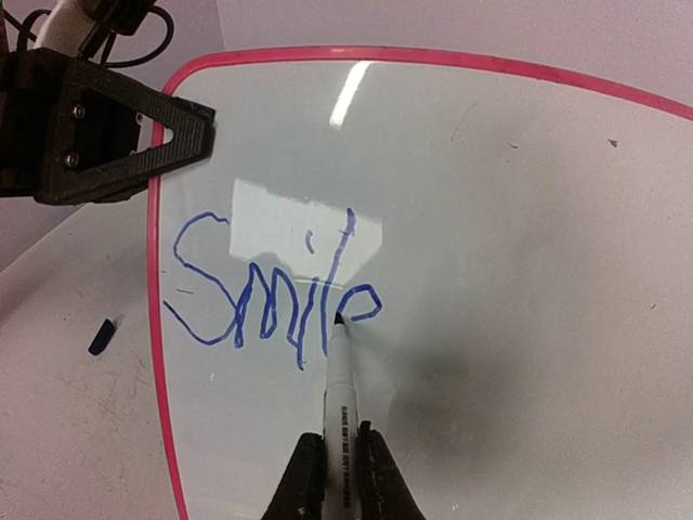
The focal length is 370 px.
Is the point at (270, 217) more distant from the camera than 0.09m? yes
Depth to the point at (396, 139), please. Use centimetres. approx. 12.5cm
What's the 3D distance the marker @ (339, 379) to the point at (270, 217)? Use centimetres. approx. 6.5cm
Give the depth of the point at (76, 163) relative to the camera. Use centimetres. approx. 13.0cm
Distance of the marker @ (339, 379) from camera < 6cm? no
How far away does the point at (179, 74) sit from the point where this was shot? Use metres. approx. 0.135m
